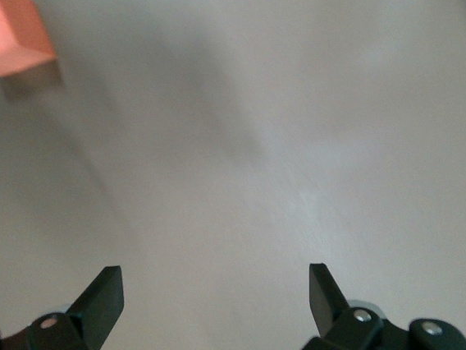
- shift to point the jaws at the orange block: 17 centimetres left, 14 centimetres up.
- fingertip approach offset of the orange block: 11 centimetres.
